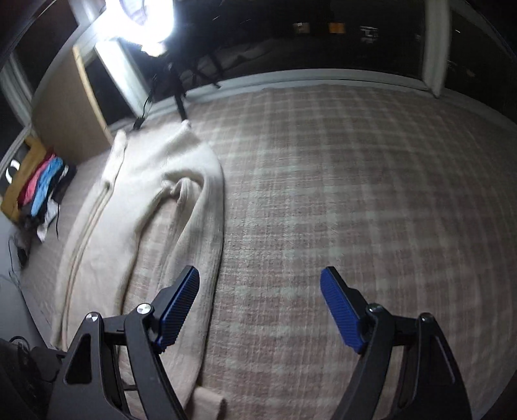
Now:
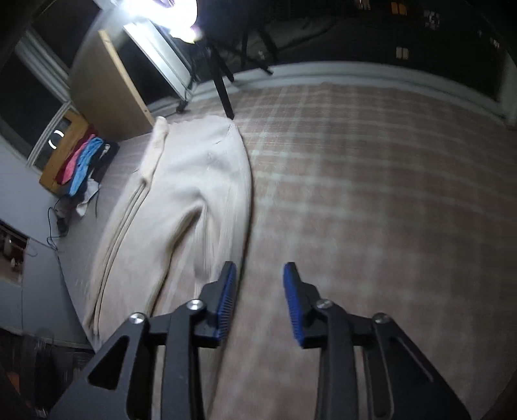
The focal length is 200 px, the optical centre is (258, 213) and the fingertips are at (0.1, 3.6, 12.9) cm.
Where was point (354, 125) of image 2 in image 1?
[293, 112]
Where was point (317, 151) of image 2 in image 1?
[264, 133]
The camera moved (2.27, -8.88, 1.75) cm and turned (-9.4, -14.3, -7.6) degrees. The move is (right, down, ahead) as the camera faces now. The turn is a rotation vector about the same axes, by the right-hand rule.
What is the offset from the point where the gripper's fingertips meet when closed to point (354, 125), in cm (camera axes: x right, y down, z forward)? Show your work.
Match in image 1: (293, 112)
Lens distortion: significant, but it mostly cancels in the depth
Corrected for the turn = (293, 112) rotated by (9.4, 14.3, 7.6) degrees = (374, 65)
Shift in y = 65 - 125 = -60 px
Pixels from centre = 65 - 213 = -148 px
Depth = (focal length * move down - pixels from centre * move ahead) / shift = (200 * (-8.88) - (-148) * 1.75) / (-60) = (-1776 - (-259)) / (-60) = -1517 / (-60) = 25.3 cm
Right of the camera ≈ 14.5 cm
Down from the camera ≈ -13.3 cm
Offset = (right, down, depth) - fingertips = (14.5, -13.3, 25.3) - (0.1, 3.6, 12.9) = (14.4, -16.9, 12.4) cm
Is that point where the fingertips would close? no
